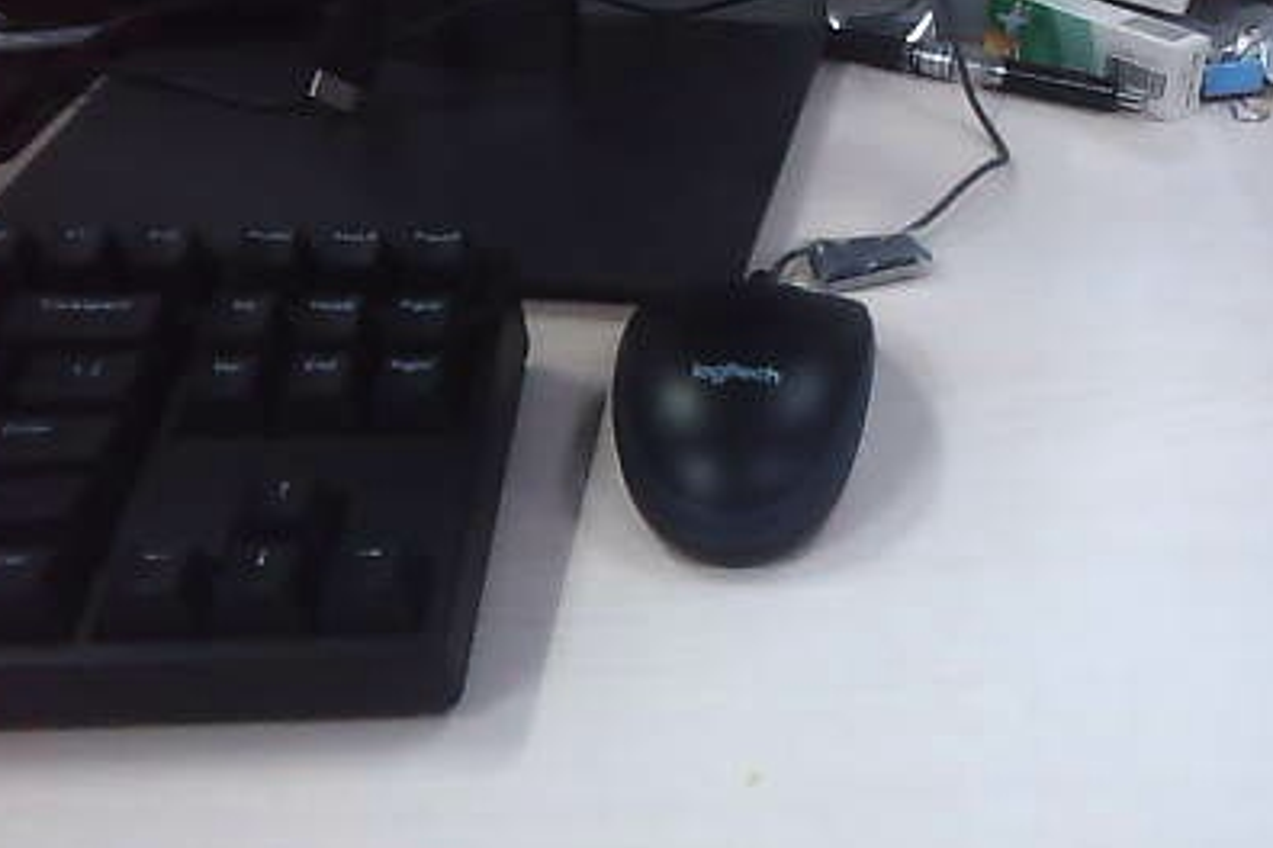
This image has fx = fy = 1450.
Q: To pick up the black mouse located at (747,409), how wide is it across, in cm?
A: Maybe 5.8cm.
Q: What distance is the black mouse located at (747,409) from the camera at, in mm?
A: 325mm or so.
